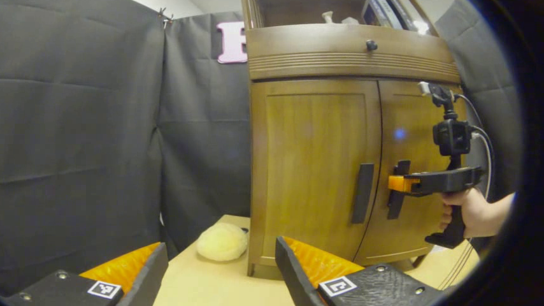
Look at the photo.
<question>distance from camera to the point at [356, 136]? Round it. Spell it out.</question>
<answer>Thirty-nine centimetres</answer>
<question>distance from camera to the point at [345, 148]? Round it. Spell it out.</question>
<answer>Forty centimetres</answer>
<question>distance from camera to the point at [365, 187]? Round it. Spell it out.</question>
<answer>Thirty-nine centimetres</answer>
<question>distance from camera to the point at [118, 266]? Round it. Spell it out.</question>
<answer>Eight centimetres</answer>
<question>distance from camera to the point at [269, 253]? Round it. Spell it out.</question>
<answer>Forty-five centimetres</answer>
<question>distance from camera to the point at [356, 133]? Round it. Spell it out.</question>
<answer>Thirty-nine centimetres</answer>
